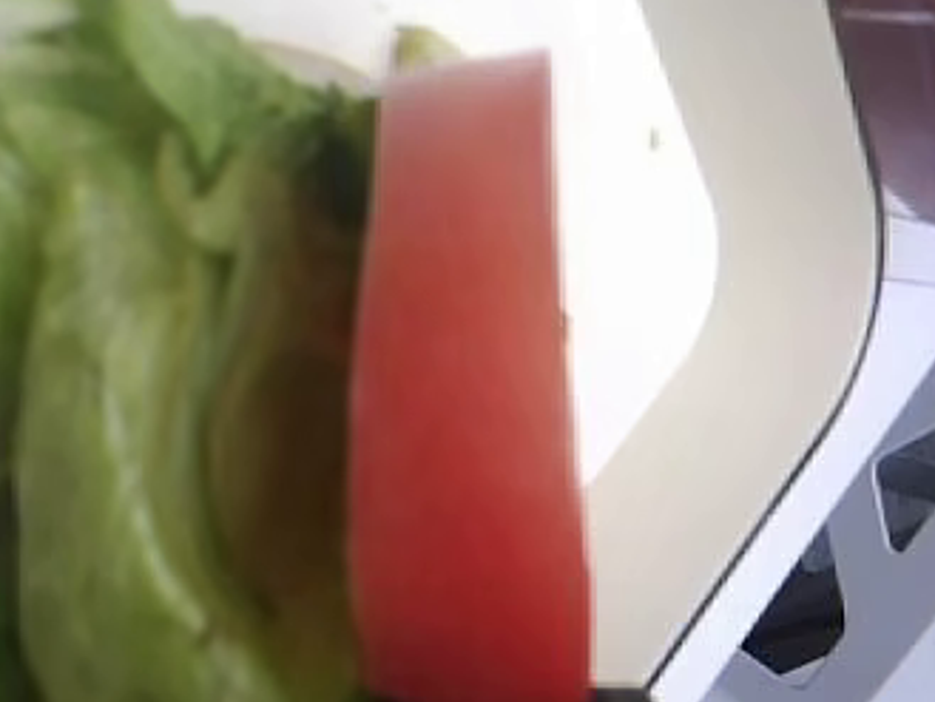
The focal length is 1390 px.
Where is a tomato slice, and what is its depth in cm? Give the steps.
Position in the image: (464, 490)
Opposite edges: (350, 552), (582, 535)
Size in pixels = sqrt((582 - 350)**2 + (552 - 535)**2) = 233 px
Physical size ~ 1.7 cm
Depth = focal length * physical size / size in pixels = 1390 * 1.7 / 233 = 10.1 cm
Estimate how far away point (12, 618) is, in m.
0.120
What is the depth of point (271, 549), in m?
0.109
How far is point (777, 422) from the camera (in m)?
0.217
